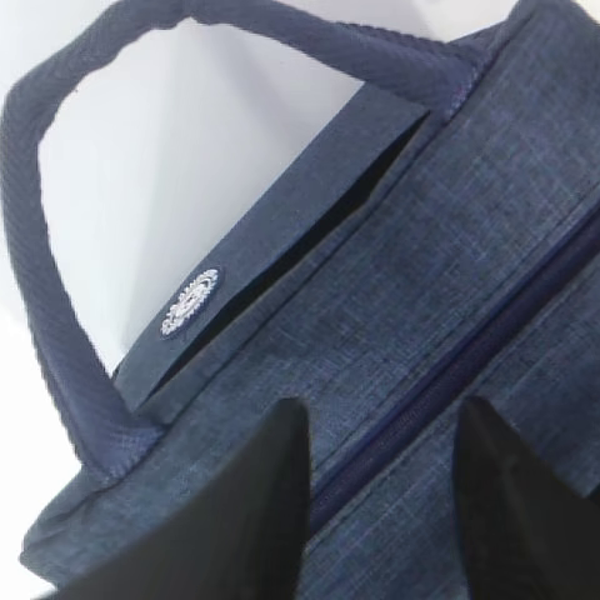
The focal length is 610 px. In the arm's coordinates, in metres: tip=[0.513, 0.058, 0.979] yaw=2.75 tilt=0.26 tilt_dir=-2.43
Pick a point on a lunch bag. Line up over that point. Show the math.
Lunch bag: pixel (470, 250)
Going straight down, the gripper lands at: (360, 388)
Gap right in the image ~ 0.027 m
Gap up in the image ~ 0.038 m
Image right, in the arm's axes = (cos(yaw), sin(yaw)) = (cos(2.75), sin(2.75)) = (-0.924, 0.382)
Image up, in the arm's axes = (-sin(yaw), cos(yaw)) = (-0.382, -0.924)
Move = gap right * image right + gap up * image up = 0.027 * (-0.924, 0.382) + 0.038 * (-0.382, -0.924) = (-0.039, -0.025) m
New position = tip + move = (0.513, 0.058) + (-0.039, -0.025) = (0.474, 0.033) m
Length of the move = sqrt((-0.039)**2 + (-0.025)**2) = 0.046 m
Already lined up (within 0.02 m)? 0.046 >= 0.02, so no
